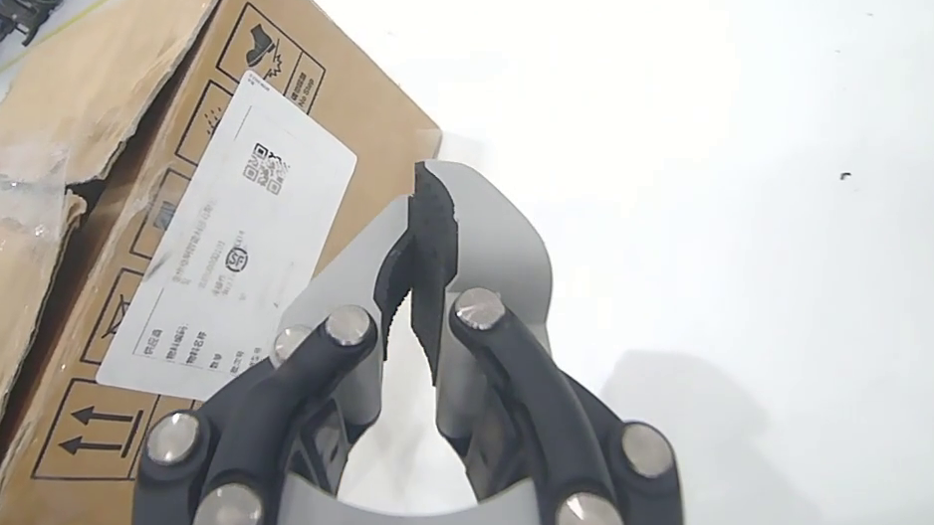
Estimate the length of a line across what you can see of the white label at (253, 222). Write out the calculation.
True size ≈ 12.6 cm
Edge pixels: (167, 394), (307, 115)
Apparent size = √((307 − 167)² + (394 − 115)²) = 312 px
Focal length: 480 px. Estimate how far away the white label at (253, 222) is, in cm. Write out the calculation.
Distance from the camera = focal length × true size ÷ apparent size = 480 × 12.6 ÷ 312 = 19.4 cm
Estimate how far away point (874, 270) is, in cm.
16.6
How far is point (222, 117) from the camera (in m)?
0.187
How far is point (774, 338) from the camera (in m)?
0.176
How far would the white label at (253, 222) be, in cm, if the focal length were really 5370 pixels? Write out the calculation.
Distance from the camera = focal length × true size ÷ apparent size = 5370 × 12.6 ÷ 312 = 216.9 cm
